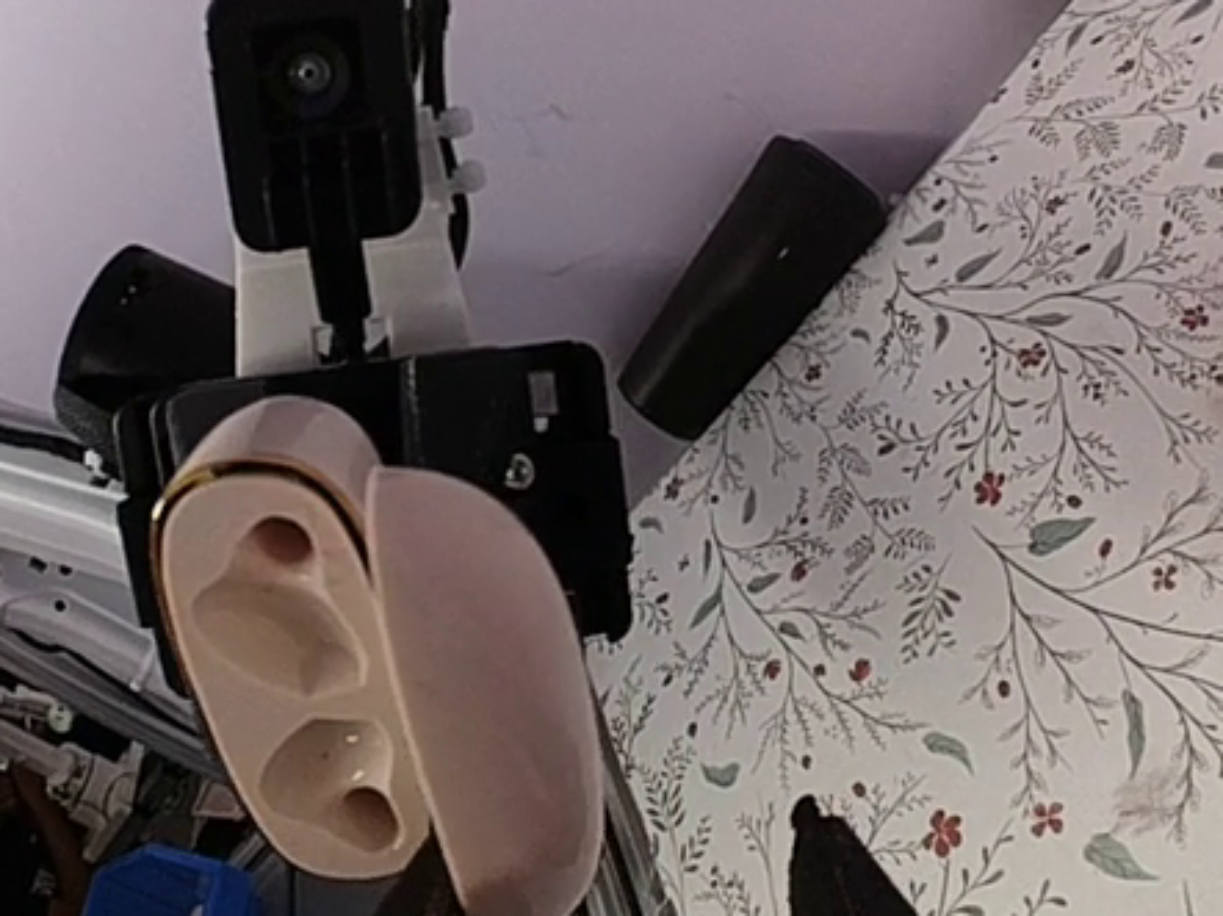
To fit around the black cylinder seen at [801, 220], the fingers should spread 8.2cm.
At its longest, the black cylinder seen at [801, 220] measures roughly 21.0cm.
